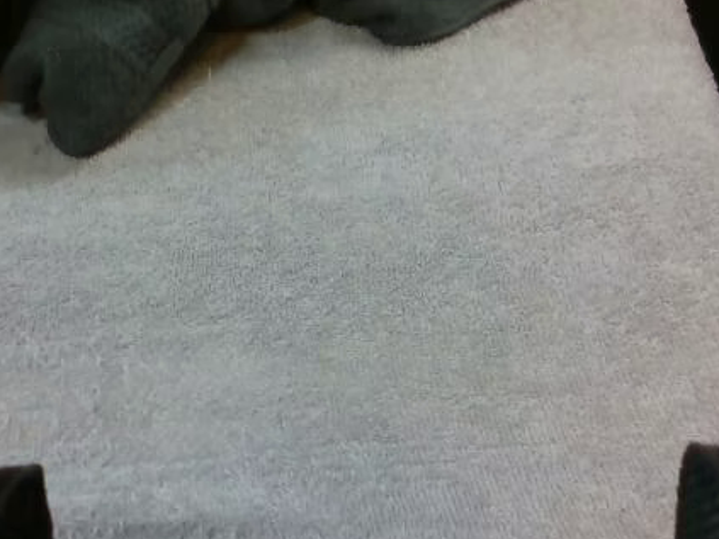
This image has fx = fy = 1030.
Give me the depth of point (245,162).
Answer:
50 centimetres
How far back from the lens is point (155,55)?
Answer:
51 centimetres
Find the distance between point (633,216) and the camera.
Answer:
45 centimetres
Depth of point (383,274) from the viewer?
Answer:
44 centimetres
Point (412,39) or point (359,310), which one's closer?
Answer:
point (359,310)
What's the range from the camera to point (634,352)?
Answer:
40 centimetres
